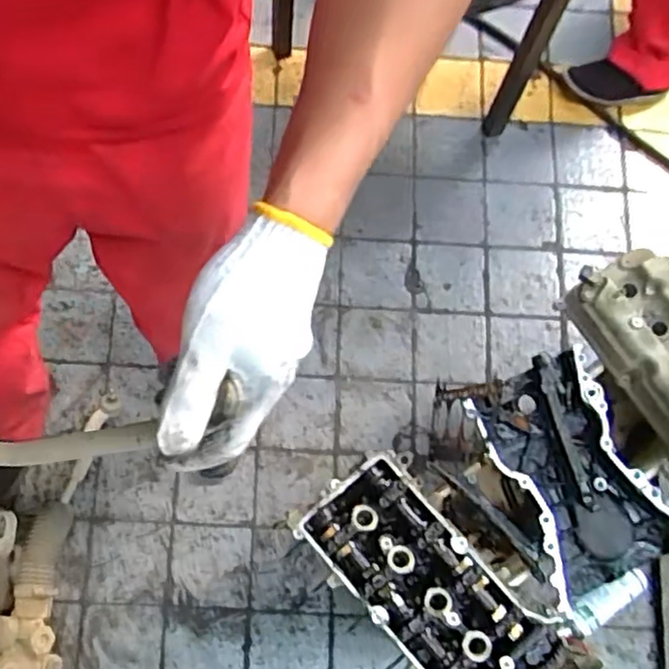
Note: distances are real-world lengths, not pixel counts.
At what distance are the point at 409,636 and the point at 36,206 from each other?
2.281 ft

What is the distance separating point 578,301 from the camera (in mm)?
1126

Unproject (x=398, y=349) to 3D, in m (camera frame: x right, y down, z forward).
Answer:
(0.128, 0.038, 1.411)

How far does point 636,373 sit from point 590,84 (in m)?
0.896

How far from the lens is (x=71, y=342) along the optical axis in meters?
1.322

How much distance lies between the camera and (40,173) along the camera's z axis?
58.3 centimetres

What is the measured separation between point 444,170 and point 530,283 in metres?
0.323

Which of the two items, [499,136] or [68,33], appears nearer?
[68,33]

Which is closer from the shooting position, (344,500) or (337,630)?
(344,500)

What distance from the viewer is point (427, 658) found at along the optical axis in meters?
0.856

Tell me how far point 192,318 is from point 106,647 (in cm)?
99.7

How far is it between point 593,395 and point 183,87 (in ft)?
2.685

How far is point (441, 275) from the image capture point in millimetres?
1484

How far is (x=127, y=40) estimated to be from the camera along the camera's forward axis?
17.81 inches

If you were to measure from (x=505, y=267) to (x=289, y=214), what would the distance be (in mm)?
1199

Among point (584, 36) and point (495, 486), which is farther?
point (584, 36)

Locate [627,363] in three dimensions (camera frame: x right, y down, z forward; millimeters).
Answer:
(443, 52, 1079)

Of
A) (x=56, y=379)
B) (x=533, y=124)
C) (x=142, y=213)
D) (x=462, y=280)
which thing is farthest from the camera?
(x=533, y=124)

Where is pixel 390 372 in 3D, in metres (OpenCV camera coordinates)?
(0.110, 0.084, 1.379)

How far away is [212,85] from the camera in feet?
1.693

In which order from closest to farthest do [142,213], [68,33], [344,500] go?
[68,33], [142,213], [344,500]

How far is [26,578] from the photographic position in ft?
3.241

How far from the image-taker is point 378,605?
886 mm
